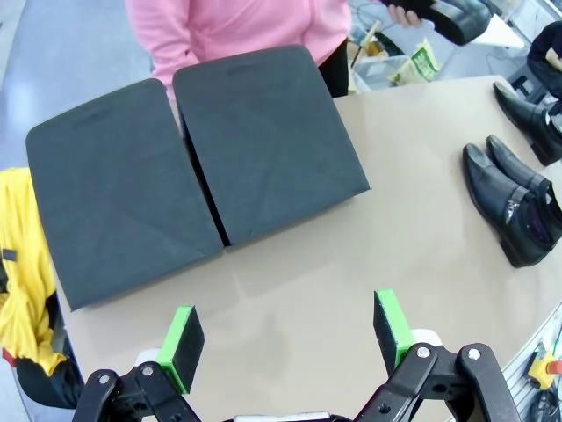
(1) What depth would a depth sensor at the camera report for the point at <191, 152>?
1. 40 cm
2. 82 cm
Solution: 1
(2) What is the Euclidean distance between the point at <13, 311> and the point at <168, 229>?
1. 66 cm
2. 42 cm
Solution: 1
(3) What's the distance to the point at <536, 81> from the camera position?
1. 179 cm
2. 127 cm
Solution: 1
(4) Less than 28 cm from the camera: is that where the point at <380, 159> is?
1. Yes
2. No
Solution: 2
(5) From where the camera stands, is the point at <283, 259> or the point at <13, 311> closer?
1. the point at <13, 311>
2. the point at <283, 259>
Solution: 2
